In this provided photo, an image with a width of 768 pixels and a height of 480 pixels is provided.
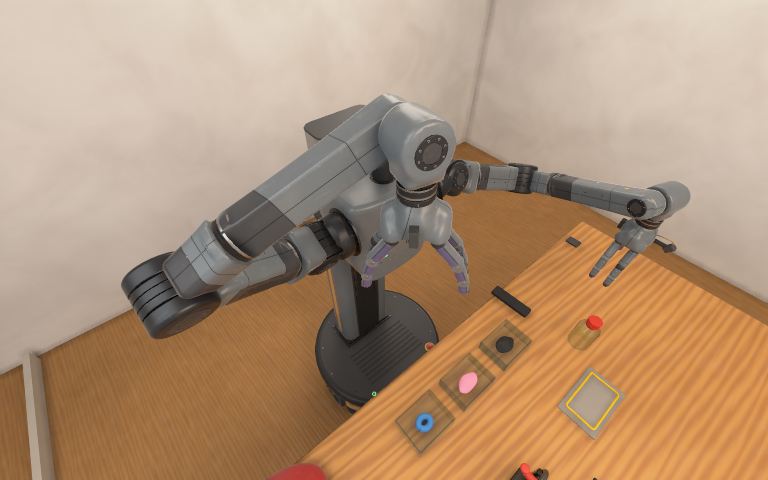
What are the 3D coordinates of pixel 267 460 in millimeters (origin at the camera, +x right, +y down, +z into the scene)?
(-517, 978, 1498)

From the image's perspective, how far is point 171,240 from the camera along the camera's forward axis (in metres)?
1.947

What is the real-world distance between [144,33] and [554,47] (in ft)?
7.794

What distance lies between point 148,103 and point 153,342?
1.261m

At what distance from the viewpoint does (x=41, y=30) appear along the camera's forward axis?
118.8 centimetres

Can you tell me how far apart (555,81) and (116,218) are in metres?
2.844

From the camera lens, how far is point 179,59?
148.8cm

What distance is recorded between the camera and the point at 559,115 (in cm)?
249.0

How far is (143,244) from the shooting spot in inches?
73.05

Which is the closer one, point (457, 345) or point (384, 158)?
point (384, 158)

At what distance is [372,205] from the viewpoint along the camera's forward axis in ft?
2.627

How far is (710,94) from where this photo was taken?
181.3 centimetres

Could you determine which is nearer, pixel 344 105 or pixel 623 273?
pixel 623 273

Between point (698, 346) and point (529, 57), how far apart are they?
7.125 ft

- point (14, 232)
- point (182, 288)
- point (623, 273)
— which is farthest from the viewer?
point (14, 232)

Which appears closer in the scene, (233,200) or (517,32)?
(233,200)

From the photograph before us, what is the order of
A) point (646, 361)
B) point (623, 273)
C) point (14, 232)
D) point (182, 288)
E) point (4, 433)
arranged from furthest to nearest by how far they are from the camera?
point (4, 433), point (14, 232), point (623, 273), point (646, 361), point (182, 288)

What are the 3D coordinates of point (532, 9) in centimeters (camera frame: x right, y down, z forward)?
(101.1, -156.9, 229.9)

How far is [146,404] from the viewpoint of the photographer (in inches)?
65.37

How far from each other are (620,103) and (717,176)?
26.98 inches

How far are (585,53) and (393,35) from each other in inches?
48.93

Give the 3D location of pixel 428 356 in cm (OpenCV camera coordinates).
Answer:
(13.9, 36.4, 105.7)

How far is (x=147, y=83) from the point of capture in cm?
146.4
